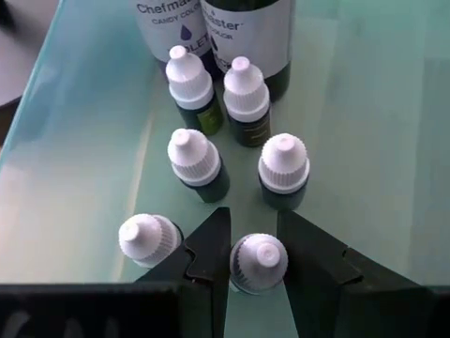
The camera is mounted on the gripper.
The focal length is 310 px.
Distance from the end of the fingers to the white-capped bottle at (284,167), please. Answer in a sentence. Measured at the fingertips, my distance to the white-capped bottle at (284,167) is 25 millimeters.
